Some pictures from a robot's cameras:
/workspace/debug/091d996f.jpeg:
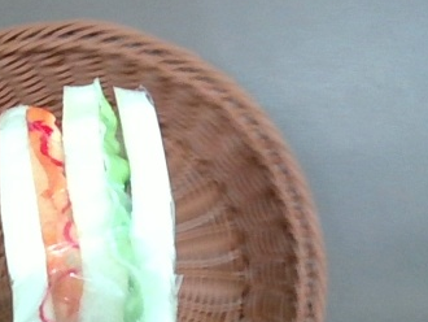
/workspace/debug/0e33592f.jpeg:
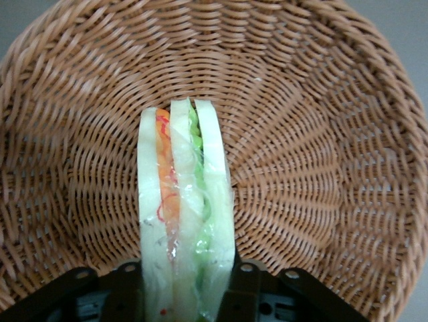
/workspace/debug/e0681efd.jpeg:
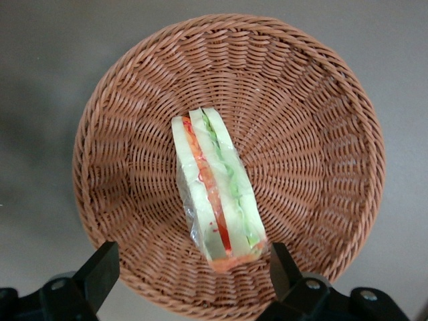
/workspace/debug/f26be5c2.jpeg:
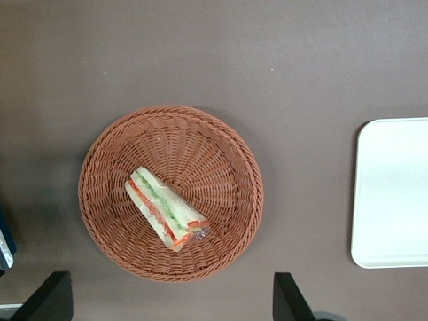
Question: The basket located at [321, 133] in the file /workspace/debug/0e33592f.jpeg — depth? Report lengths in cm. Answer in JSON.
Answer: {"answer_cm": 20.3}

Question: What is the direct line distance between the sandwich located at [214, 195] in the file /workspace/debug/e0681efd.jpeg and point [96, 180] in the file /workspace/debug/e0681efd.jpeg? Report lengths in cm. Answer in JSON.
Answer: {"answer_cm": 12.7}

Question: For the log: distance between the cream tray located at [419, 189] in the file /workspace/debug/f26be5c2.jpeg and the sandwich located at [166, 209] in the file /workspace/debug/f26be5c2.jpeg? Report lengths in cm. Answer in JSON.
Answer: {"answer_cm": 43.0}

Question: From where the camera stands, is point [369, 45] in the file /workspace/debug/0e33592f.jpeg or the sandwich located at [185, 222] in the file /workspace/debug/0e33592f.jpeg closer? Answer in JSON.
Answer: {"answer": "sandwich located at [185, 222] in the file /workspace/debug/0e33592f.jpeg"}

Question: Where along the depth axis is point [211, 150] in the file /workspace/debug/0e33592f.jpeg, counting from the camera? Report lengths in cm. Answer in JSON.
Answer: {"answer_cm": 14.0}

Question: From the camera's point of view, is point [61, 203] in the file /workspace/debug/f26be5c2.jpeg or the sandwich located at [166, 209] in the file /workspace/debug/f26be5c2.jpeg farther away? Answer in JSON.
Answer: {"answer": "point [61, 203] in the file /workspace/debug/f26be5c2.jpeg"}

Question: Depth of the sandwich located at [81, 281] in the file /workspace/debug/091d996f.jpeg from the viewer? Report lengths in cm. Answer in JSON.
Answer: {"answer_cm": 11.1}

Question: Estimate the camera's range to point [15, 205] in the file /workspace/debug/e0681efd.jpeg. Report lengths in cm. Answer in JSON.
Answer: {"answer_cm": 29.4}

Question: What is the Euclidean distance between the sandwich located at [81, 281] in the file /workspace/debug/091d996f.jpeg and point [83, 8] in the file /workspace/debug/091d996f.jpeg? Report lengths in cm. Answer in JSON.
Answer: {"answer_cm": 26.1}

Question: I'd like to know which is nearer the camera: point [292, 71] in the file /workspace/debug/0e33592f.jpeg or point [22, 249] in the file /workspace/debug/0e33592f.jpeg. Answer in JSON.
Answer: {"answer": "point [22, 249] in the file /workspace/debug/0e33592f.jpeg"}

